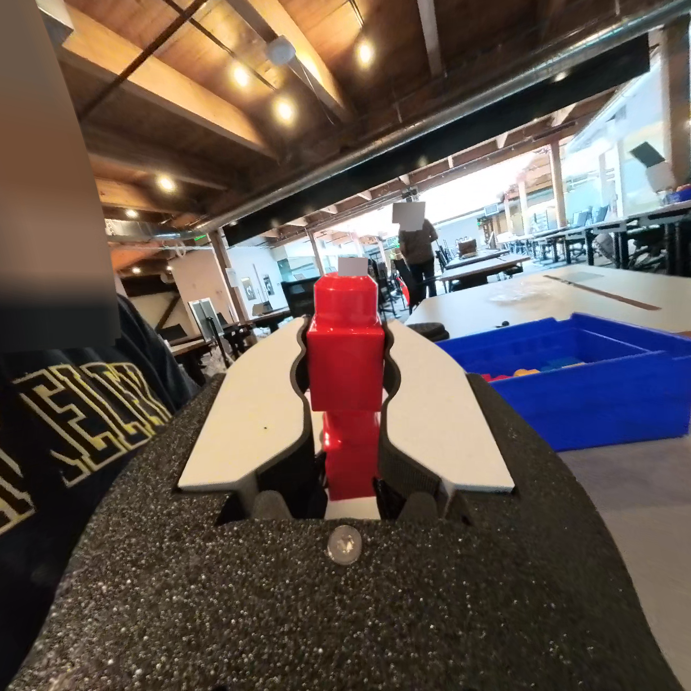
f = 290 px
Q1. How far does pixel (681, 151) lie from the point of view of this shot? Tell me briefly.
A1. In camera coordinates, pixel (681, 151) has a depth of 3.50 m.

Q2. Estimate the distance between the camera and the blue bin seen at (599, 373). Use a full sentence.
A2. Seen from the camera, the blue bin seen at (599, 373) lies at a depth of 0.29 m.

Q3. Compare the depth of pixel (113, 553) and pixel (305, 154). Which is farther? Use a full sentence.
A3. Of pixel (113, 553) and pixel (305, 154), the one farther from the camera is pixel (305, 154).

